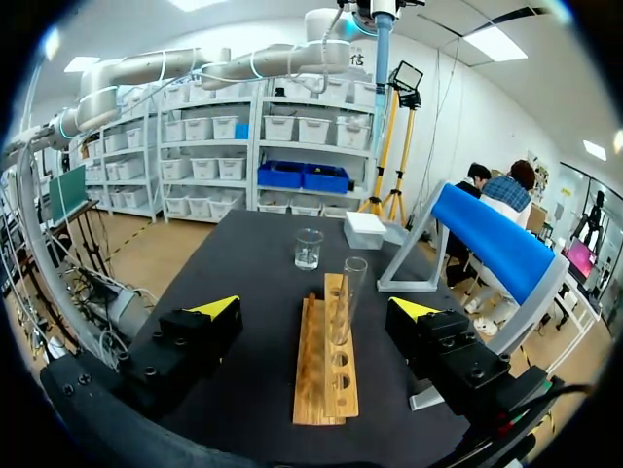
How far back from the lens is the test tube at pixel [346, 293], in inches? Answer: Maybe 7.4 inches.
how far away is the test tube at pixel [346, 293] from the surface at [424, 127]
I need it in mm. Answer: roughly 2656 millimetres
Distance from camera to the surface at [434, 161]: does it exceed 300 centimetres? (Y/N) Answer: N
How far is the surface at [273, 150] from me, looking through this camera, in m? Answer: The surface at [273, 150] sits about 2.265 metres away.
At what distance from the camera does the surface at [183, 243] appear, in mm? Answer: That's 1759 millimetres.
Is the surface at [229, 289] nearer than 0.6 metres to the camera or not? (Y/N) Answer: Y
